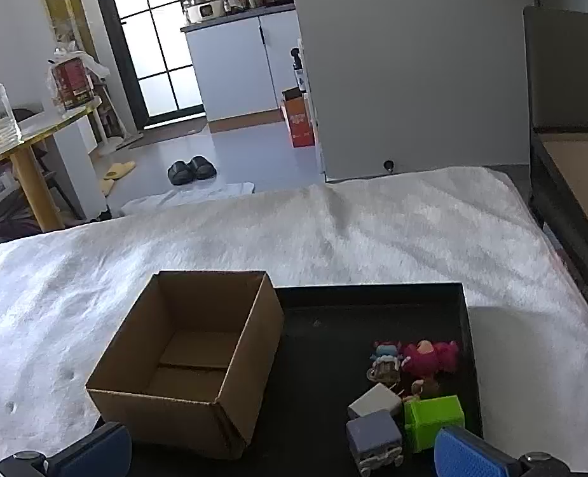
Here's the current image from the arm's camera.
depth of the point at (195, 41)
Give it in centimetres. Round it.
Approx. 259 cm.

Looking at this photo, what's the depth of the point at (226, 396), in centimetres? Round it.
Approx. 37 cm.

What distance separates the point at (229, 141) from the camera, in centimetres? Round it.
Approx. 263 cm.

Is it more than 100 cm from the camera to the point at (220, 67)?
Yes.

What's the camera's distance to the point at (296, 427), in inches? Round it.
Approx. 17 in.

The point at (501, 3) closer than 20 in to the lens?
No.

